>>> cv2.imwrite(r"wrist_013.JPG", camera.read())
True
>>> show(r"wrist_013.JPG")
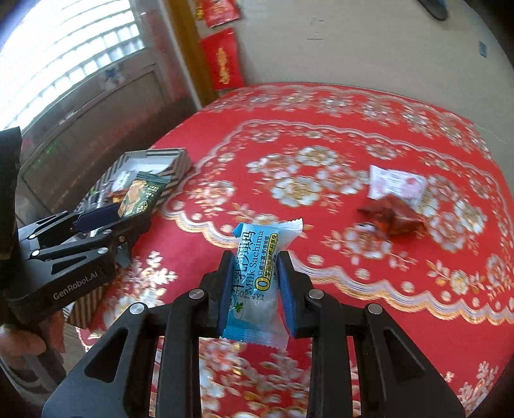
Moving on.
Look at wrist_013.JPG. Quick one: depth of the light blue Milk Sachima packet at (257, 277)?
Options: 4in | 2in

4in

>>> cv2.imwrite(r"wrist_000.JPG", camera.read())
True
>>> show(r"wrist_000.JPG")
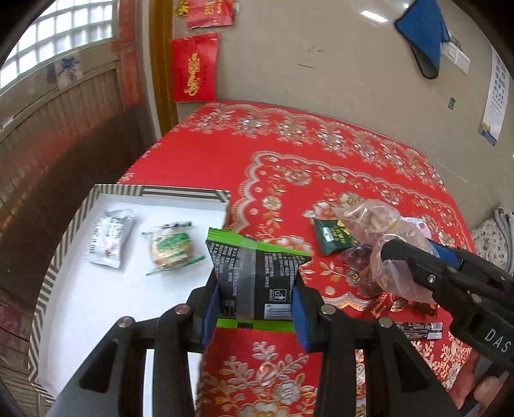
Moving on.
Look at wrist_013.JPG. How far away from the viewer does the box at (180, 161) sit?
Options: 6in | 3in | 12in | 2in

12in

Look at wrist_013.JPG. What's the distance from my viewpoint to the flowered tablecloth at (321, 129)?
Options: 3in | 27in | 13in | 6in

13in

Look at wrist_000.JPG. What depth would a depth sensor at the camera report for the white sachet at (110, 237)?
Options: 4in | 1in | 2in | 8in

8in

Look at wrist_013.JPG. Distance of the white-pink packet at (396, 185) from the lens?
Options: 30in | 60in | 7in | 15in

7in

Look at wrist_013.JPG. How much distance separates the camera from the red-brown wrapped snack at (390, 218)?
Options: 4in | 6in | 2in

6in

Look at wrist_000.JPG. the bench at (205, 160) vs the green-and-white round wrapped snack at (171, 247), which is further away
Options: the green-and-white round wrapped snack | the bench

the bench

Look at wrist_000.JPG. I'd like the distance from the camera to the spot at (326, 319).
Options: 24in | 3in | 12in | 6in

3in

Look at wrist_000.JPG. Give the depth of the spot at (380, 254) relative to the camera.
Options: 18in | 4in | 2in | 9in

4in

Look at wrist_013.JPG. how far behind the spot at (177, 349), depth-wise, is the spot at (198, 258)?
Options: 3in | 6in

6in

